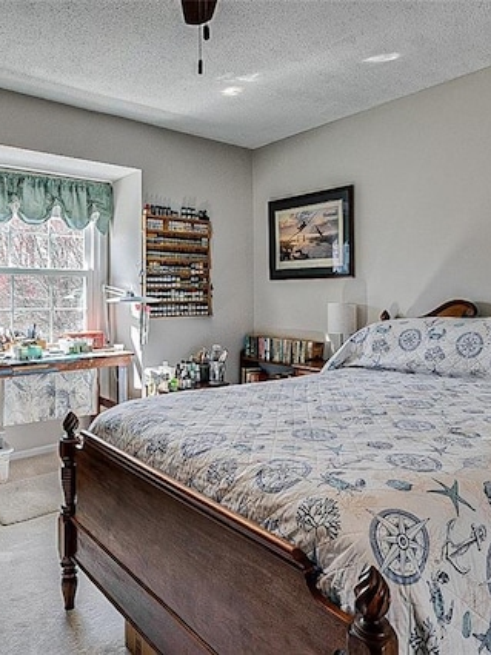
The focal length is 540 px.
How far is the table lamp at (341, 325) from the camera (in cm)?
379.4
